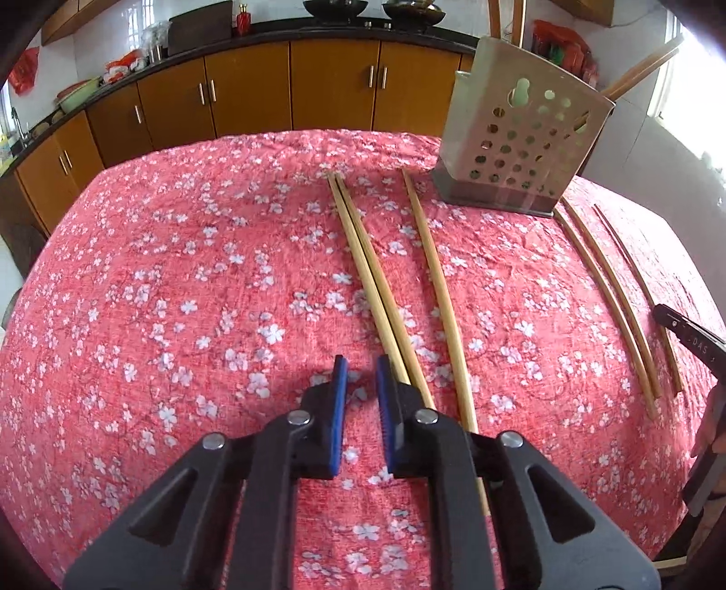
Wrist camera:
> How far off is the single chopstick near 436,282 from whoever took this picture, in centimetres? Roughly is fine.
16 cm
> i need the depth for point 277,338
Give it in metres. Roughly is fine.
0.14 m
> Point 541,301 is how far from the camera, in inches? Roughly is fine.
6 in
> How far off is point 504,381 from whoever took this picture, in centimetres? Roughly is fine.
13 cm
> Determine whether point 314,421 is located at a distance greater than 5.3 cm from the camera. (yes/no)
Yes
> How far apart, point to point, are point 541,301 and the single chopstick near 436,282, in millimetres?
81 mm
